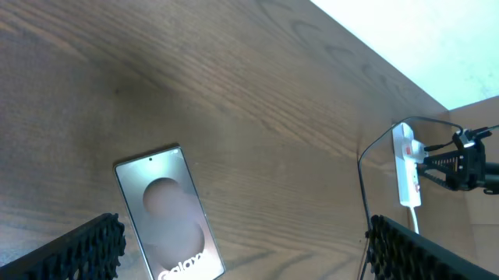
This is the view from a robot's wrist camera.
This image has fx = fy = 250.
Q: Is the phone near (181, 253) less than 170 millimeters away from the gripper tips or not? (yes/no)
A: No
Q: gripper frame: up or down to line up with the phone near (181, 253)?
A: Down
